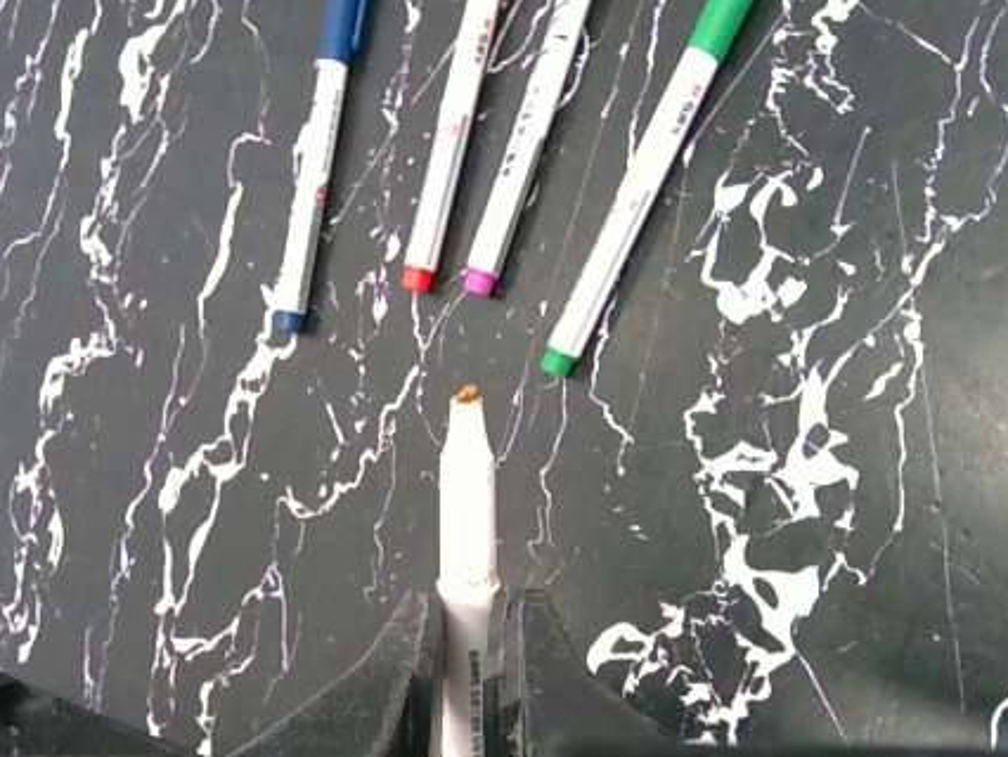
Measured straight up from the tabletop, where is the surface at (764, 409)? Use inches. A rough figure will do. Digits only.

0

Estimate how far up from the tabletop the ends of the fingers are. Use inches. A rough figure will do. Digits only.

5

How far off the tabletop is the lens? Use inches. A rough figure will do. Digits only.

10

